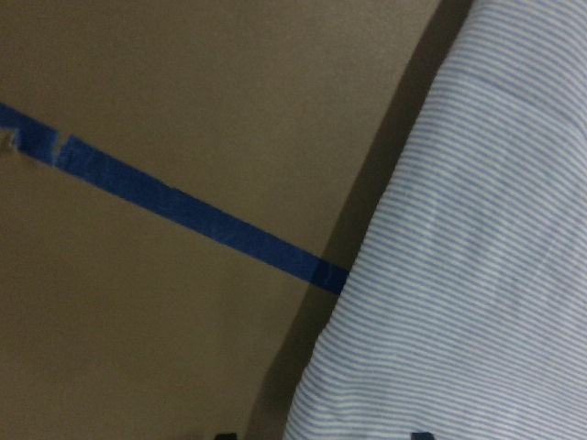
Of the point at 215,106 and the point at 463,276, the one sitting further away is the point at 463,276.
The point at 114,16 is at a depth of 12 centimetres.
The point at 235,92 appears at a camera distance of 14 centimetres.
From the lens, the point at 391,42 is about 15 centimetres away.
The real-world distance between the point at 114,16 and the point at 463,276 is approximately 15 centimetres.
The z-distance from the camera to the point at 486,59 is 15 centimetres.
